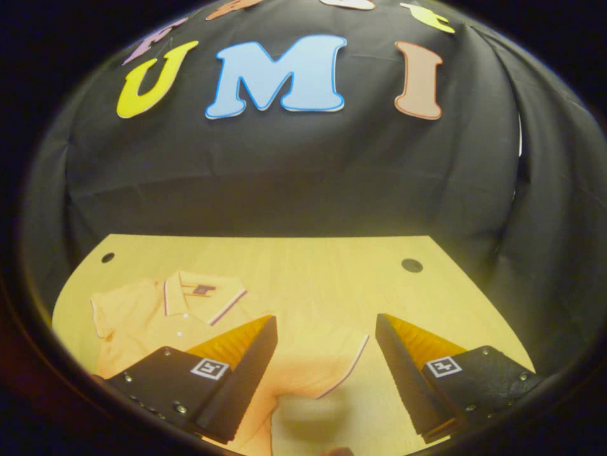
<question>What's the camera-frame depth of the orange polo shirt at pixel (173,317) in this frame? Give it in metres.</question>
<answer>0.265 m or so.</answer>
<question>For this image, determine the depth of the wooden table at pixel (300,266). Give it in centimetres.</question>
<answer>About 41.7 cm from the camera.</answer>
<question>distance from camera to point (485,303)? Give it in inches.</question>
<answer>Roughly 10.5 in from the viewpoint.</answer>
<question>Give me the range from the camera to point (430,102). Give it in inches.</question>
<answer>The camera is 13.8 in from point (430,102).</answer>
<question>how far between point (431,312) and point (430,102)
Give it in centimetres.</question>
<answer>It's about 56.8 cm.</answer>
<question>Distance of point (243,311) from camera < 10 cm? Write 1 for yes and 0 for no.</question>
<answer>0</answer>
